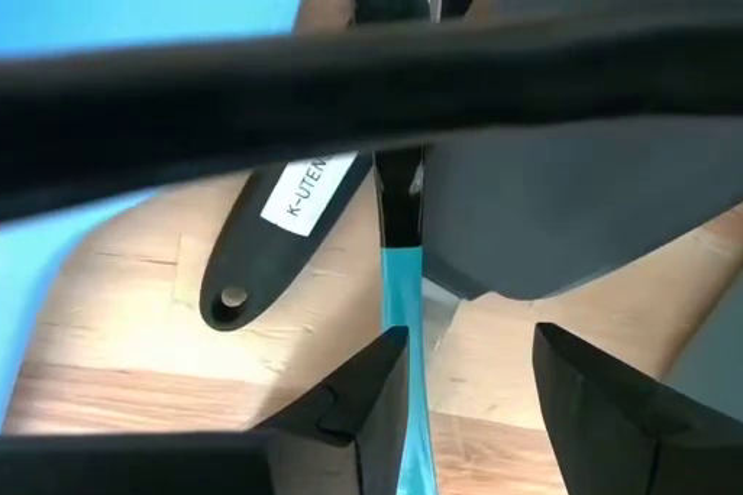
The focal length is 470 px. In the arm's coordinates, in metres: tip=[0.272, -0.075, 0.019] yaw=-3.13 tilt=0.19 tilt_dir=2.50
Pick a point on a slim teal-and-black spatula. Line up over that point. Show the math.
Slim teal-and-black spatula: at (401, 290)
Where the gripper would land: (454, 289)
Error right in the image: about -0.016 m
Error up in the image: about 0.010 m
Image right, in the arm's axes = (cos(yaw), sin(yaw)) = (cos(-3.13), sin(-3.13)) = (-1.000, -0.012)
Image up, in the arm's axes = (-sin(yaw), cos(yaw)) = (0.012, -1.000)
Move = error right * image right + error up * image up = -0.016 * (-1.000, -0.012) + 0.010 * (0.012, -1.000) = (0.016, -0.010) m
Goal = tip + move = (0.272, -0.075) + (0.016, -0.010) = (0.288, -0.085) m
Distance to move = sqrt(0.016^2 + (-0.010)^2) = 0.019 m
Lined up already (within 0.02 m)? 0.019 < 0.02, so yes
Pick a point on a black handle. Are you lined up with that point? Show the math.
Black handle: at (278, 239)
Where the gripper would land: (454, 289)
Error right in the image: about -0.045 m
Error up in the image: about 0.021 m
Image right, in the arm's axes = (cos(yaw), sin(yaw)) = (cos(-3.13), sin(-3.13)) = (-1.000, -0.012)
Image up, in the arm's axes = (-sin(yaw), cos(yaw)) = (0.012, -1.000)
Move = error right * image right + error up * image up = -0.045 * (-1.000, -0.012) + 0.021 * (0.012, -1.000) = (0.045, -0.020) m
Goal = tip + move = (0.272, -0.075) + (0.045, -0.020) = (0.317, -0.095) m
Distance to move = sqrt(0.045^2 + (-0.020)^2) = 0.049 m
Lined up (within 0.02 m)? 0.049 >= 0.02, so no
